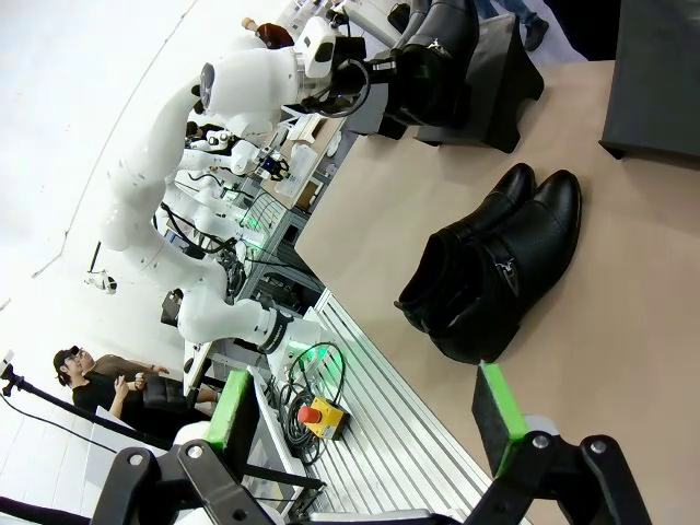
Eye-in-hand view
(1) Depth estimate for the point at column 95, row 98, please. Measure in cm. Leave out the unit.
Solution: 292.9
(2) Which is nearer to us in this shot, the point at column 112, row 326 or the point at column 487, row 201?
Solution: point at column 487, row 201
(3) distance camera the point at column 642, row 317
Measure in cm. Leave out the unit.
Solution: 31.7
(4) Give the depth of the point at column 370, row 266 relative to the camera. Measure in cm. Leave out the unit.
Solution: 80.2
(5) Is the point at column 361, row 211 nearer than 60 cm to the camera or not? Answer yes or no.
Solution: no
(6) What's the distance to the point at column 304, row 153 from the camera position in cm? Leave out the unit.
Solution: 219.1
